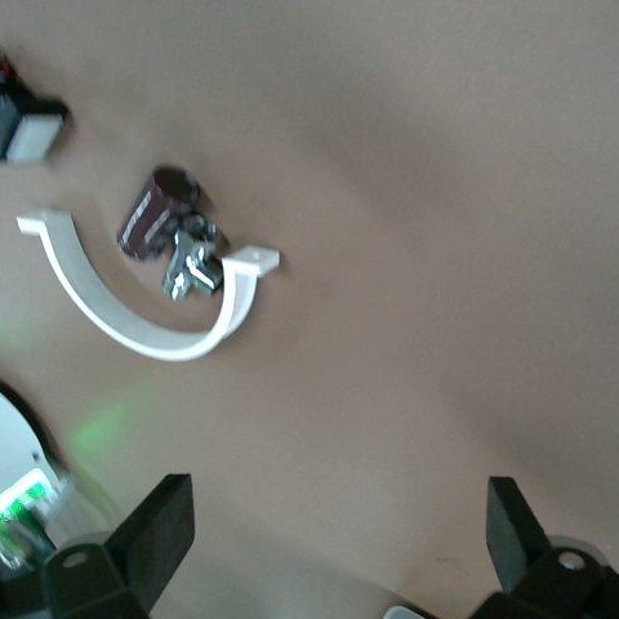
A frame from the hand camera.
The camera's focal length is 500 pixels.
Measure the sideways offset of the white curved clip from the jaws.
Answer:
Estimate: 16.0 centimeters to the left.
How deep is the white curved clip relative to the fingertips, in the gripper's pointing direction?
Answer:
20.8 centimeters along the approach axis.
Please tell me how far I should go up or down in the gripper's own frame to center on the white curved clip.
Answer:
Shift 2.9 centimeters up to line up.
